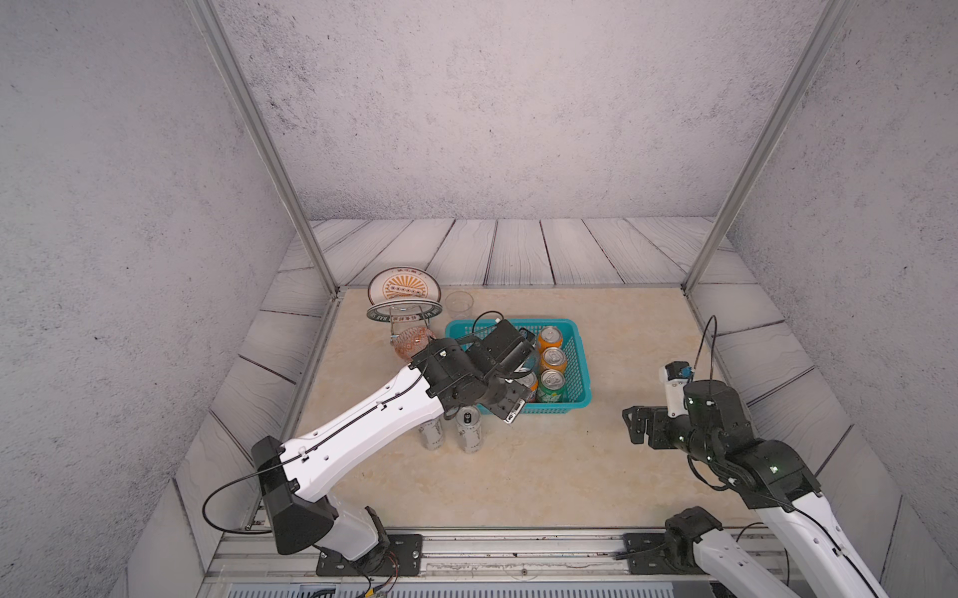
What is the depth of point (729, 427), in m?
0.511
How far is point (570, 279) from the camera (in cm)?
125.6
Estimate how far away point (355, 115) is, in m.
0.872
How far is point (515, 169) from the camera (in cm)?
96.7
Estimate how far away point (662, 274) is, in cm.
123.9
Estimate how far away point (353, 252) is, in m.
1.166
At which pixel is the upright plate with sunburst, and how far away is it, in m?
(396, 282), 1.031 m
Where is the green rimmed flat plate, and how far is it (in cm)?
(402, 310), 99.7 cm
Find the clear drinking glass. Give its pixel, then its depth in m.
(459, 303), 1.135 m
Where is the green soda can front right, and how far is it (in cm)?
(552, 384), 87.5 cm
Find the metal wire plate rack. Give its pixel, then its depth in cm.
(422, 318), 107.3 cm
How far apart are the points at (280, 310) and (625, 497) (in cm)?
94.7
